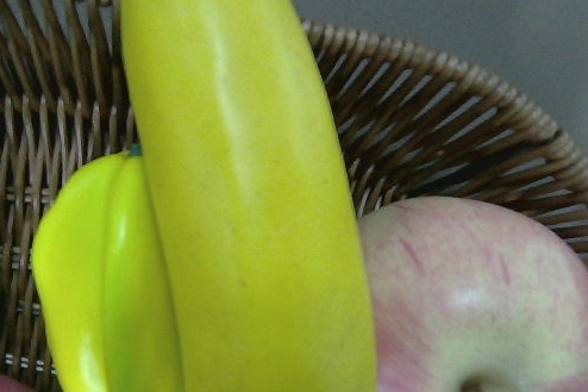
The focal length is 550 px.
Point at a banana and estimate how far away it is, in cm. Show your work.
Pixel: (245, 169)
Endpoints: (157, 226), (351, 205)
Span in pixels = sqrt((351 - 157)^2 + (226 - 205)^2) = 195 px
Physical span: about 4.1 cm
Distance from the camera = focal length * physical span / span in pixels = 550 * 4.1 / 195 = 11.6 cm
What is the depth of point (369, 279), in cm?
13.6
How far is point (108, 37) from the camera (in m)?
0.156
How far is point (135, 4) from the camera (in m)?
0.116
